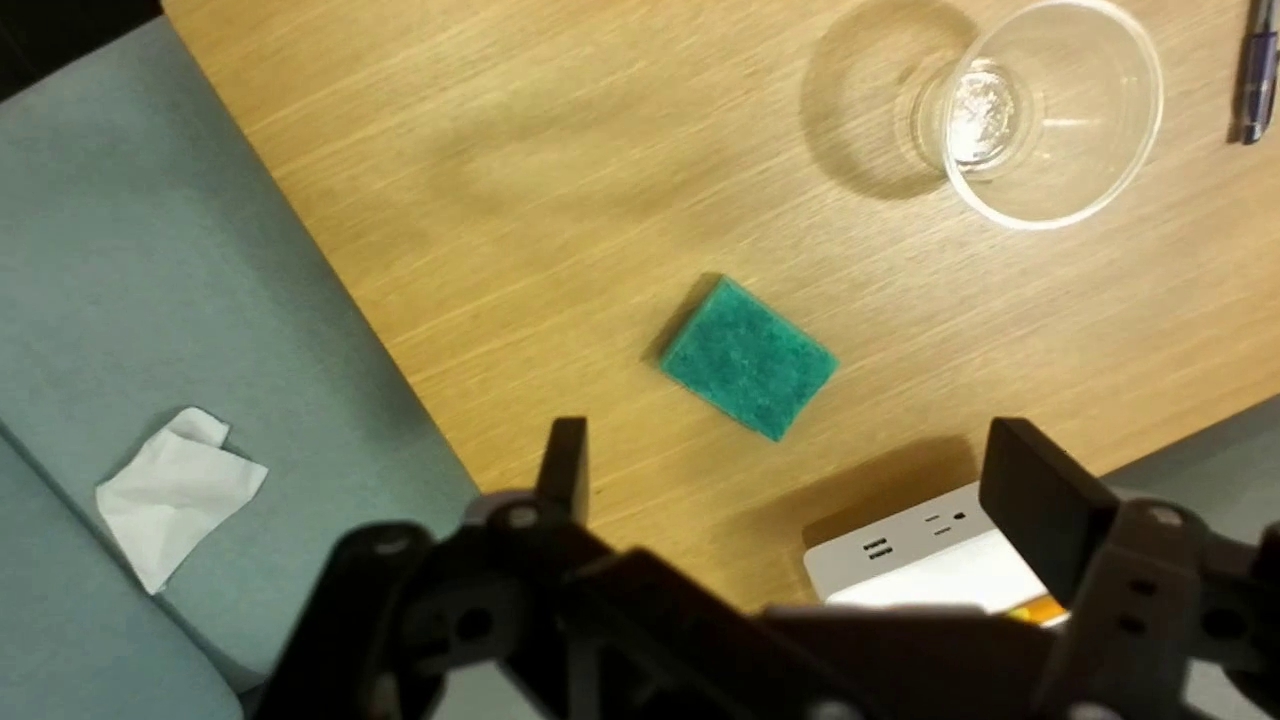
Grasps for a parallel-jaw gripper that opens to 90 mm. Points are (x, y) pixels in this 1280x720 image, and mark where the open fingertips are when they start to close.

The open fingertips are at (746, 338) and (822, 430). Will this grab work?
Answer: No

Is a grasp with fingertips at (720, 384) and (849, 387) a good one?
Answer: No

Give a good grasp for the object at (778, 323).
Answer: [[701, 411], [792, 298]]

